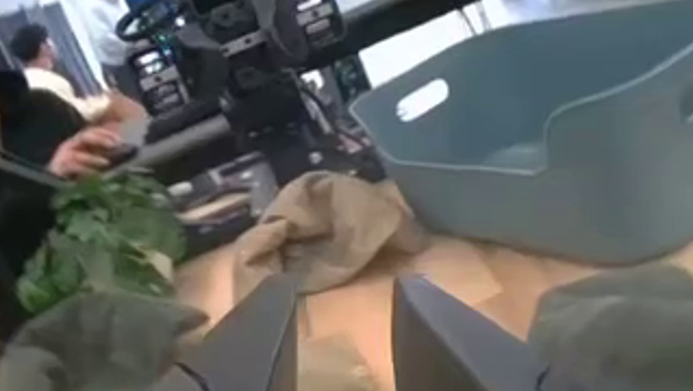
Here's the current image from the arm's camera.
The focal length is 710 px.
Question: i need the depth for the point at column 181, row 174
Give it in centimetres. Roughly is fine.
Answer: 107 centimetres

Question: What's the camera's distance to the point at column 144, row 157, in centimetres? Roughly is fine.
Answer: 107 centimetres

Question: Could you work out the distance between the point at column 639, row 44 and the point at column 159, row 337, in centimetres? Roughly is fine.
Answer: 43 centimetres

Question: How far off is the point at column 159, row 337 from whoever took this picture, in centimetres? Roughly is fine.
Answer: 54 centimetres

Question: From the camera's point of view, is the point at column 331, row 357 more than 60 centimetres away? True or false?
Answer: false

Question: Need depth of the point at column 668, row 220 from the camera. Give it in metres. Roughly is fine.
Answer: 0.44 metres

